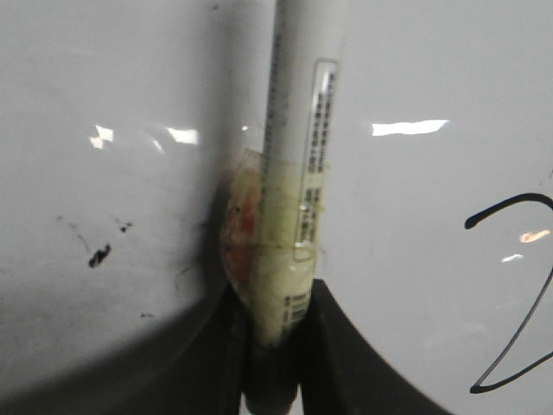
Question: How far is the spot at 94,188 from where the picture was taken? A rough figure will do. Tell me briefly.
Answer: Its depth is about 10 cm.

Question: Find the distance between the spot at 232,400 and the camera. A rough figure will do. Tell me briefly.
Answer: Depth: 6 cm.

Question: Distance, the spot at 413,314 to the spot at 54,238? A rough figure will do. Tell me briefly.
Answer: Estimated: 12 cm.

